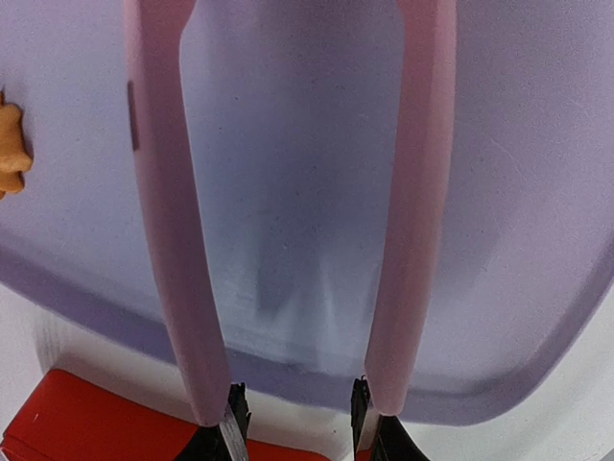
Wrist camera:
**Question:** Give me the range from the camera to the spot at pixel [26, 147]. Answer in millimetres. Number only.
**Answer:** 92

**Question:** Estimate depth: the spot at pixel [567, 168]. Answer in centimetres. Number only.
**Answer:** 8.9

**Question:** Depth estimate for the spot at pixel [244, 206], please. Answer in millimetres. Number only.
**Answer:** 99

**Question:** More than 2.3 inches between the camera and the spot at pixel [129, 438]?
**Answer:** yes

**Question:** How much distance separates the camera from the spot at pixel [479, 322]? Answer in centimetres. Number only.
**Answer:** 11.4

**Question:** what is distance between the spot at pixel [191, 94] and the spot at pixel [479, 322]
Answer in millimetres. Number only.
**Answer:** 130

